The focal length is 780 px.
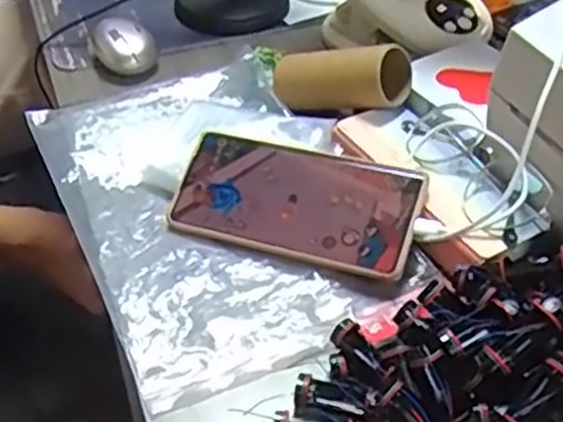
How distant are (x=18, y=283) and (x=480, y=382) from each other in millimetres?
1078

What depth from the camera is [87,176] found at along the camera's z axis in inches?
22.50

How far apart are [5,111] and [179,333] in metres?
0.676

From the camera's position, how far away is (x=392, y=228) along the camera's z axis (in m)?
0.486

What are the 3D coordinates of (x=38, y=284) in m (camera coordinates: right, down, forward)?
(-0.418, 0.126, 1.324)

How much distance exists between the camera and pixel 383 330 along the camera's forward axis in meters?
0.456

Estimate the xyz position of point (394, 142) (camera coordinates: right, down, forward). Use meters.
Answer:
(0.079, -0.047, 0.545)

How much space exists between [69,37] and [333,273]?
1.203 feet

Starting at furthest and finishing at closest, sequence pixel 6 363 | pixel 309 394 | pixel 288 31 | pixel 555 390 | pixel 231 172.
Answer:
1. pixel 6 363
2. pixel 288 31
3. pixel 231 172
4. pixel 309 394
5. pixel 555 390

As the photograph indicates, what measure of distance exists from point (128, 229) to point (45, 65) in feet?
0.787

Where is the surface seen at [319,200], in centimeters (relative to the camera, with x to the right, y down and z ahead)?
(2.5, -0.7, 50.4)

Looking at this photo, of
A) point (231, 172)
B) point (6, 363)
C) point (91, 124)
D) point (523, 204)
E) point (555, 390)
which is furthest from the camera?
point (6, 363)

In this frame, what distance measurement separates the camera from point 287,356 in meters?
0.447

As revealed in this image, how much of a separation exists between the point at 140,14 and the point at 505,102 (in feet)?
1.272

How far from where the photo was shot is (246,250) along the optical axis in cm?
51.1

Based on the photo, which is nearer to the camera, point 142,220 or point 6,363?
point 142,220

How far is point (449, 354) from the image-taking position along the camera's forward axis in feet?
1.331

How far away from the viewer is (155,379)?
0.436m

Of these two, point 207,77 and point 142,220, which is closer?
point 142,220

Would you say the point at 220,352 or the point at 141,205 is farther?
the point at 141,205

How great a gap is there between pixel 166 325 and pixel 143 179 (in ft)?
0.450

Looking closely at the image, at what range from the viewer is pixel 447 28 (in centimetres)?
65.6

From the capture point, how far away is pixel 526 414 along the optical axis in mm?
375
